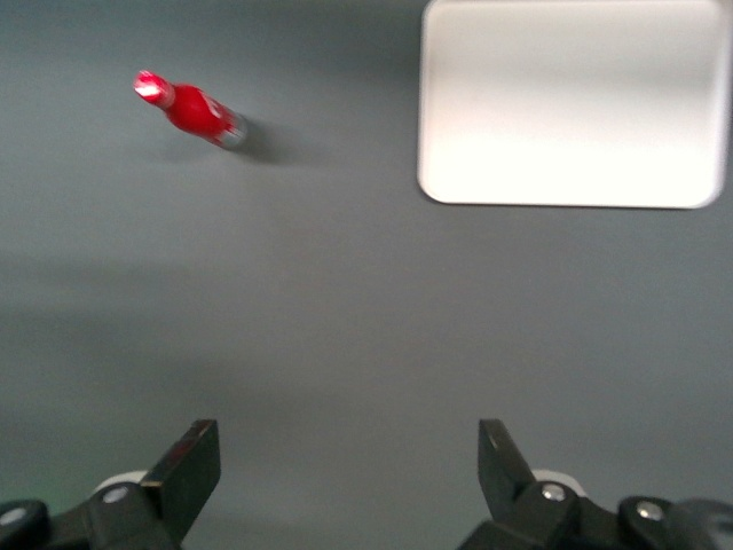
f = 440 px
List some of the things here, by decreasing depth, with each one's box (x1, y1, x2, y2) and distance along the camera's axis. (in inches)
- white tray: [418, 0, 733, 209]; 22.1 in
- red bottle: [134, 71, 247, 149]; 18.4 in

